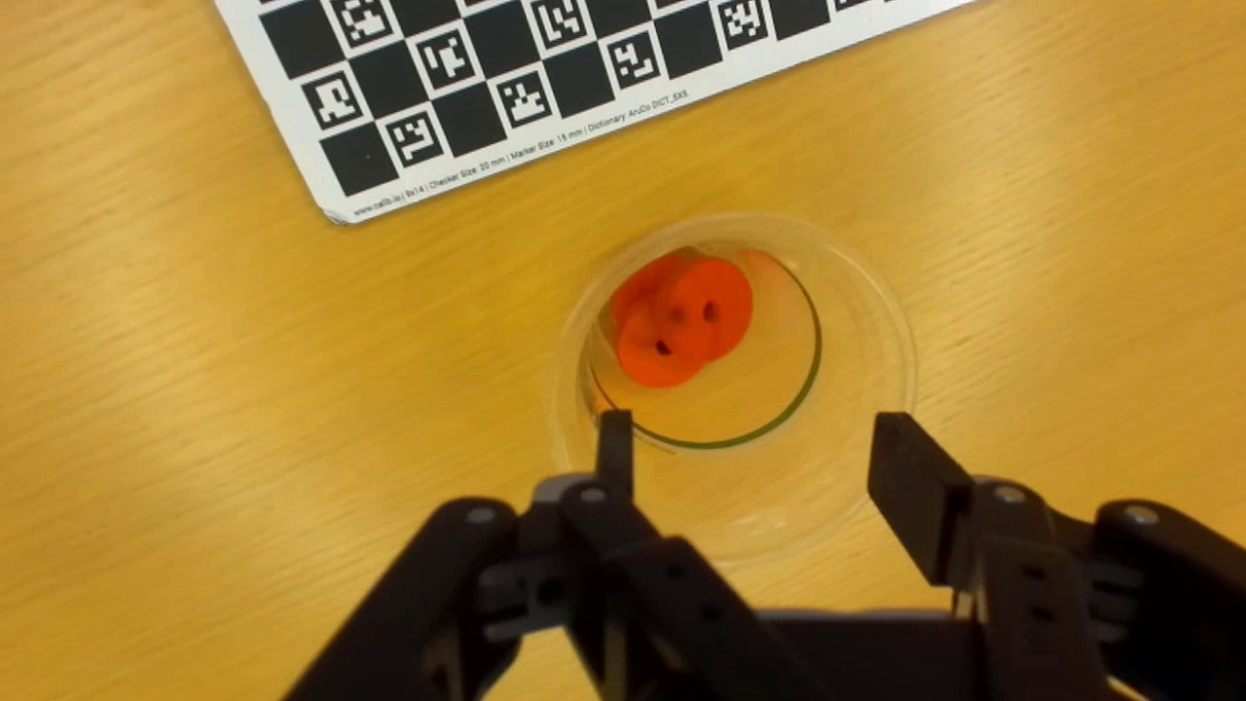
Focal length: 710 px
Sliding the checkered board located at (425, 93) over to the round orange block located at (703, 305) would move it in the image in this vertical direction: down.
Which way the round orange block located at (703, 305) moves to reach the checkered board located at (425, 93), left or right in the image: left.
